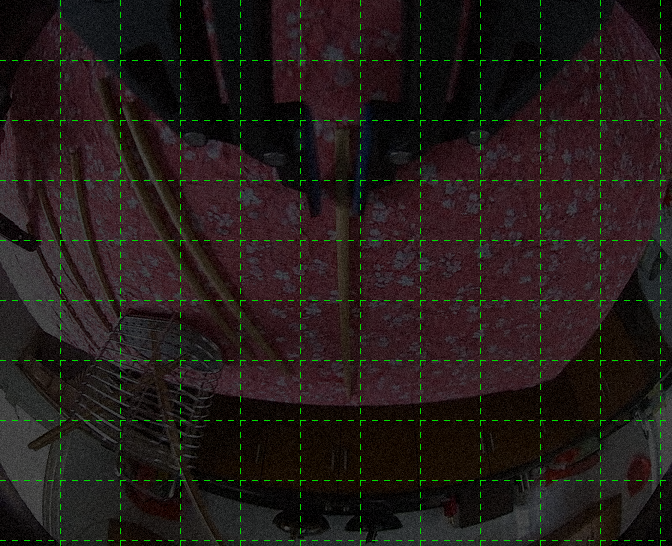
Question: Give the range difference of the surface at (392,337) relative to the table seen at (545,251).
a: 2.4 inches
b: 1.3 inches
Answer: a: 2.4 inches

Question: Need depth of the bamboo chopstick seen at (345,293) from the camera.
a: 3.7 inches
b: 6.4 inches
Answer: b: 6.4 inches

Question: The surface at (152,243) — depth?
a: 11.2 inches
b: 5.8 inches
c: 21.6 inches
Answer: b: 5.8 inches

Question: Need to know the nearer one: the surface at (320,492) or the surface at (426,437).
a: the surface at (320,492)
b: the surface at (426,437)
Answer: a: the surface at (320,492)

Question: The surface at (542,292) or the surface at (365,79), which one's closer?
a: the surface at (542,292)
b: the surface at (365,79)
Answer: b: the surface at (365,79)

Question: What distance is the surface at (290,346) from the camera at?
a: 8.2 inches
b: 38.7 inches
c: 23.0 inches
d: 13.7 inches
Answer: a: 8.2 inches

